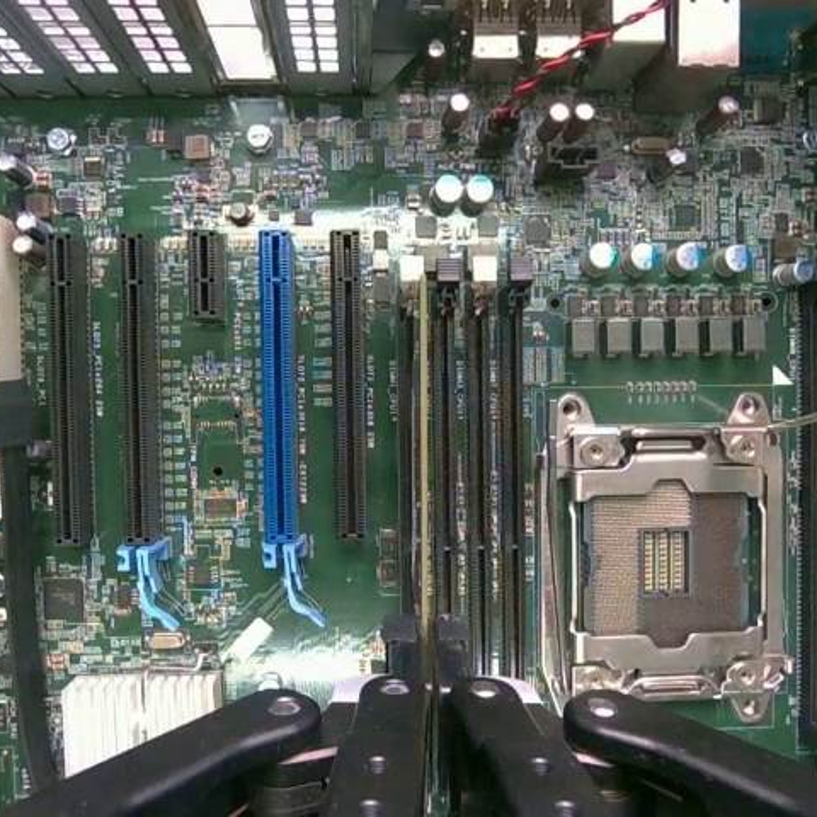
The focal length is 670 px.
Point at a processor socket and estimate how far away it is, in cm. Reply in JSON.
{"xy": [661, 531], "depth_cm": 20.5}
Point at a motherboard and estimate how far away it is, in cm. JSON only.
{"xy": [373, 358], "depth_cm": 20.4}
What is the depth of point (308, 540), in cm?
20.4
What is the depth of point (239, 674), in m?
0.204
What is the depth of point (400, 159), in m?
0.203
